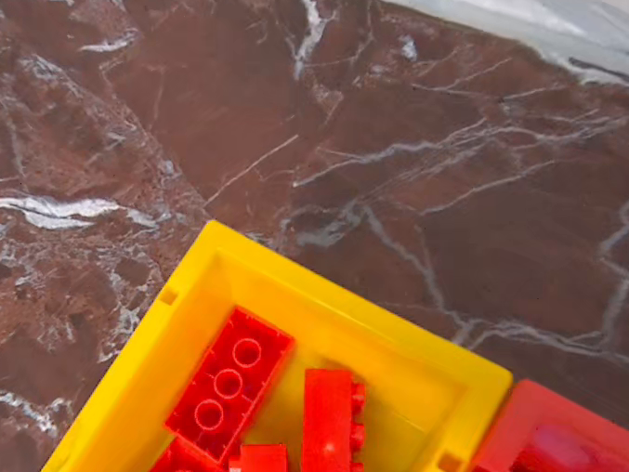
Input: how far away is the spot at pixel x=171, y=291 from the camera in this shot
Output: 0.250 metres.
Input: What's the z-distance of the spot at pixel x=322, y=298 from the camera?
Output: 0.245 metres.
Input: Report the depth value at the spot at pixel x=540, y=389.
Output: 0.230 metres.
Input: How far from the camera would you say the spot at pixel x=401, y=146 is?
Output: 0.365 metres.
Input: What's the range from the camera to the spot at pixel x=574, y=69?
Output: 0.379 metres.
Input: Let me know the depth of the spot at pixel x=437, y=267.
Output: 0.335 metres.
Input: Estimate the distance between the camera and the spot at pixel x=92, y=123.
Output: 0.380 metres.
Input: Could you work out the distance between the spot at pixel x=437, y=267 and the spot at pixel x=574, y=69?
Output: 0.115 metres.
